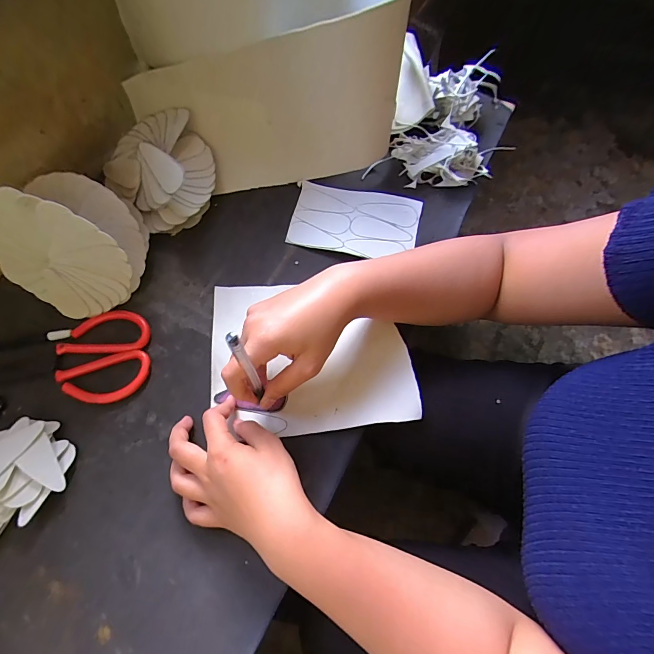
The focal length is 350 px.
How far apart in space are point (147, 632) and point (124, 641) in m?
0.018

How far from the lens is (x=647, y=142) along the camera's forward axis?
1.157 meters

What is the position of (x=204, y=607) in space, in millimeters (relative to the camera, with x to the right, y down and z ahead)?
(-99, 224, 264)

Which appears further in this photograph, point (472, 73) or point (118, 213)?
point (472, 73)

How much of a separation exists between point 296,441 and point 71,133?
1.470 ft

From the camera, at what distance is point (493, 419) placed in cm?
37.0

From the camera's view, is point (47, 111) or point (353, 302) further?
point (47, 111)

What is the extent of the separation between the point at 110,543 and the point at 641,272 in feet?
1.505

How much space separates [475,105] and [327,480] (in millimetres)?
485

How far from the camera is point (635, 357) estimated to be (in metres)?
0.269

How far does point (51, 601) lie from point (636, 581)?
16.01 inches

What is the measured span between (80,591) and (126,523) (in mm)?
56

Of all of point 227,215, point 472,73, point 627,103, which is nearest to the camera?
point 227,215

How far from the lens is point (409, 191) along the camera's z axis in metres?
0.454

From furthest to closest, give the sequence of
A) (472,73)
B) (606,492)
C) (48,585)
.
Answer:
(472,73)
(48,585)
(606,492)

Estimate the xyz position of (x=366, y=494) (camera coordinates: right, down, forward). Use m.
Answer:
(0.079, 0.362, 0.753)

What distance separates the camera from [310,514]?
247 millimetres

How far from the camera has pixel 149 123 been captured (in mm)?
430

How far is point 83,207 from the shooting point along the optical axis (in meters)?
0.344

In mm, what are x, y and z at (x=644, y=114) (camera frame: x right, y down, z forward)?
(958, -645, 1186)

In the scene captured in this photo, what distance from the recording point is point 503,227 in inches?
41.39

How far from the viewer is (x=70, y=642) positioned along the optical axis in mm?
251
